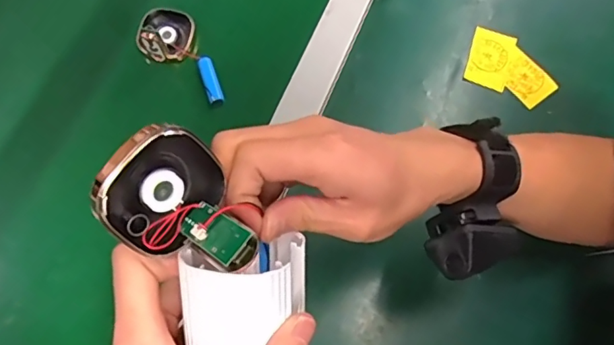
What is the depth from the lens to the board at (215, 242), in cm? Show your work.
Edges: (187, 213), (250, 260)
True size across the line of sight: about 3.5 cm
Apparent size = sqrt((250 - 187)^2 + (260 - 213)^2) = 79 px
Focal length: about 510 px
Distance = focal length * true size / apparent size = 510 * 3.5 / 79 = 22.6 cm
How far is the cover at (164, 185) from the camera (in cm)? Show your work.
Edges: (201, 141), (114, 236)
True size across the line of sight: about 5.6 cm
Apparent size = sqrt((201 - 114)^2 + (236 - 141)^2) = 129 px
Distance = focal length * true size / apparent size = 510 * 5.6 / 129 = 22.1 cm
